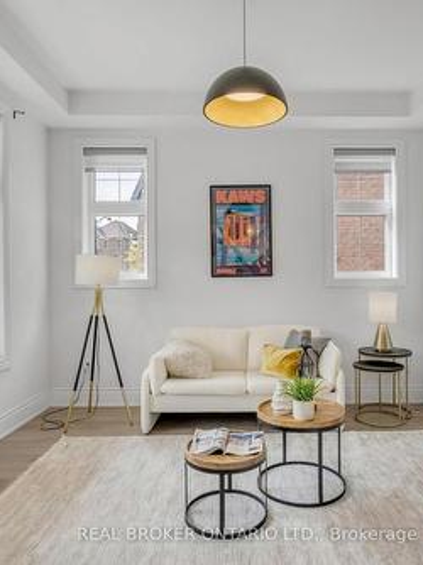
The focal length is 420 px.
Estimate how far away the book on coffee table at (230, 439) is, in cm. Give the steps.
Edges: (191, 440), (264, 443)
True size ≈ 38.7 cm
Apparent size = √((264 − 191)² + (443 − 440)²) = 73 px
Distance from the camera = focal length × true size ÷ apparent size = 420 × 38.7 ÷ 73 = 222.7 cm
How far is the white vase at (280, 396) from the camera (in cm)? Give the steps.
Edges: (280, 379), (280, 414)
True size ≈ 21.0 cm
Apparent size = 414 − 379 = 35 px
Distance from the camera = focal length × true size ÷ apparent size = 420 × 21.0 ÷ 35 = 252.0 cm
